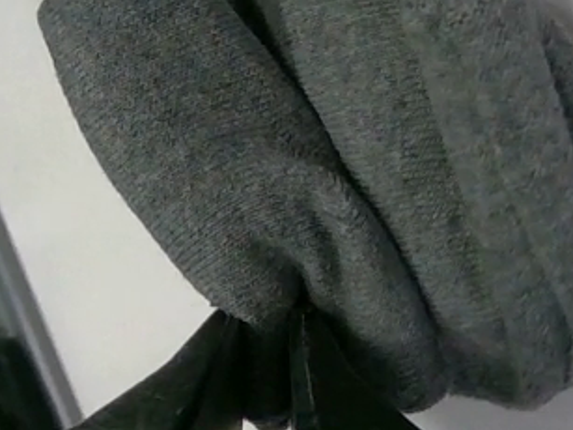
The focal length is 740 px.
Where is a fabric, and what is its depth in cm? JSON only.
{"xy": [348, 124], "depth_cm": 12.0}
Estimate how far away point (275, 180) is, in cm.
12.3
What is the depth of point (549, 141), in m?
0.098
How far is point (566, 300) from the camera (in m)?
0.105
